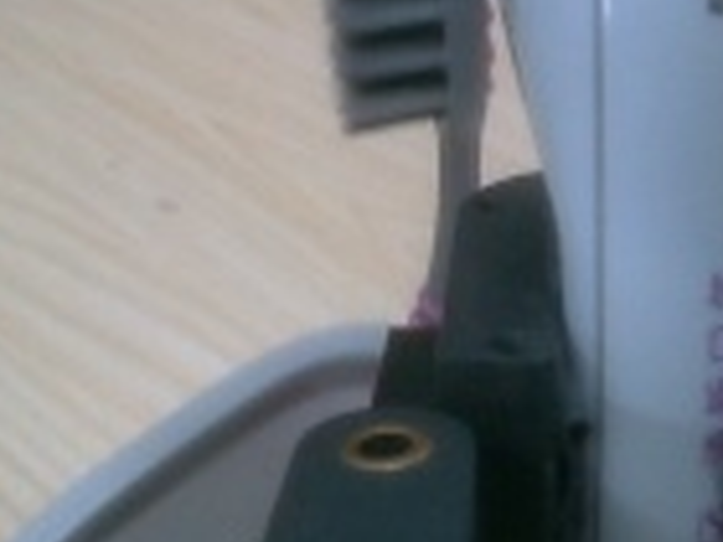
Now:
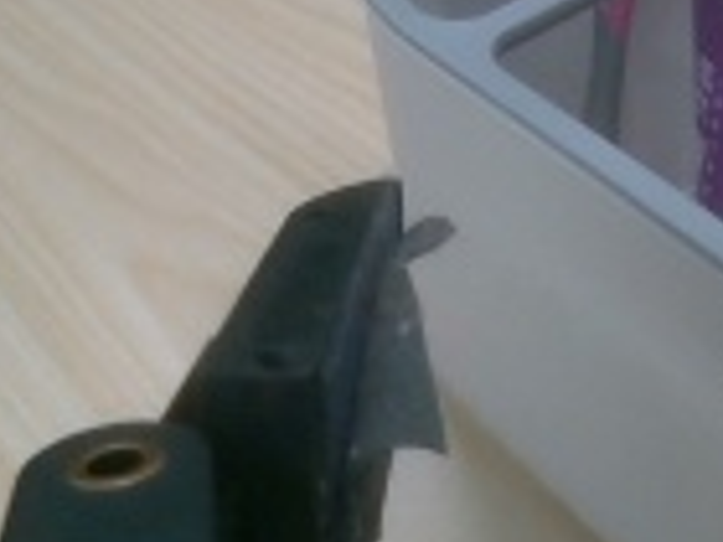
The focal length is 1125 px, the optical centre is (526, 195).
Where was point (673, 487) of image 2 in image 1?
out of view
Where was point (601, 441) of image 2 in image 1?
out of view
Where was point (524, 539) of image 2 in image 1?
out of view
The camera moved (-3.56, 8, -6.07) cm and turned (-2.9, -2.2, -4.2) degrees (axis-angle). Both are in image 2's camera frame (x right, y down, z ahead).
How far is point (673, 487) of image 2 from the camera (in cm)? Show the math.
Match in image 1: out of view, so can't triangulate
Depth ≈ 20.1 cm
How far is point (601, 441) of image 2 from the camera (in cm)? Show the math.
Match in image 1: out of view, so can't triangulate
Depth ≈ 21.6 cm
